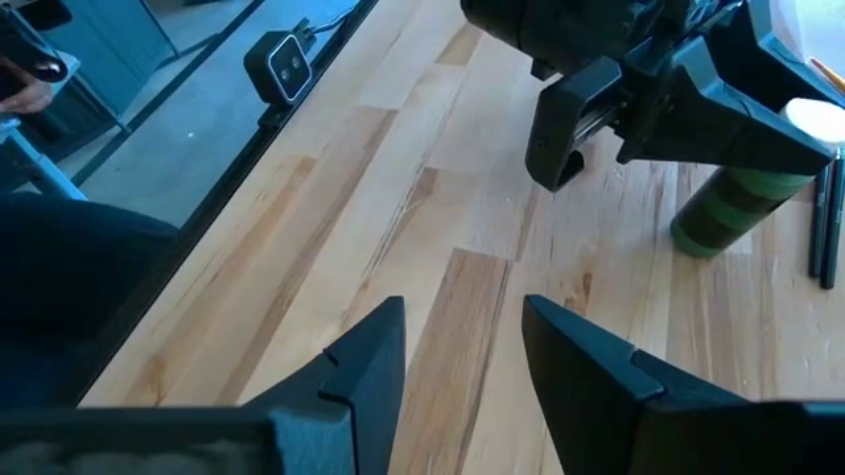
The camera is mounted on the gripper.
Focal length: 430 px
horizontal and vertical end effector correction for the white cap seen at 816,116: 14.9 centimeters to the right, then 4.1 centimeters up.
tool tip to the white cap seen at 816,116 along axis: 8.6 centimeters.
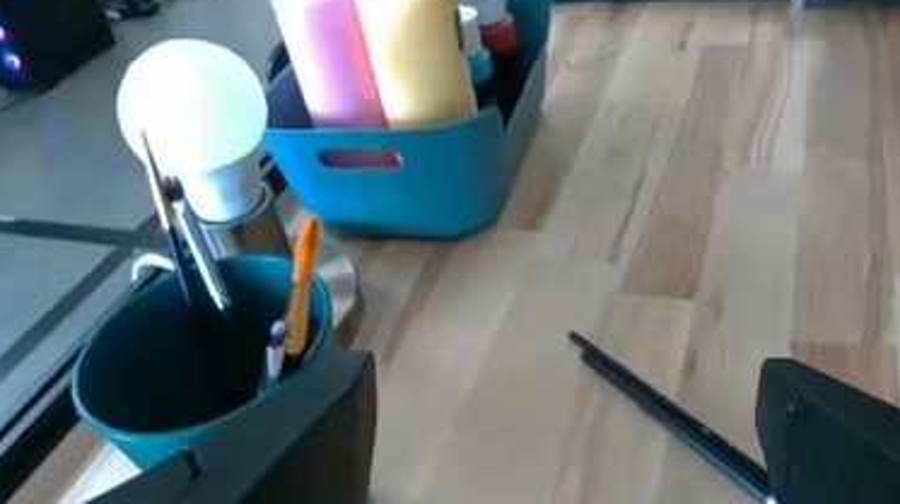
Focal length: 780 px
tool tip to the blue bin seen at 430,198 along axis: 31.2 centimeters.
